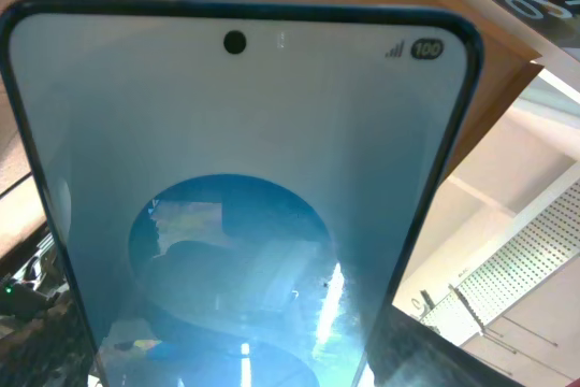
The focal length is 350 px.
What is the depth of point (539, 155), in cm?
216.0
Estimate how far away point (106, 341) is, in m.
0.089
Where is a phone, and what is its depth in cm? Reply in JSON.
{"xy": [240, 128], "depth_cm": 6.1}
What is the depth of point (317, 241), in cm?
7.2
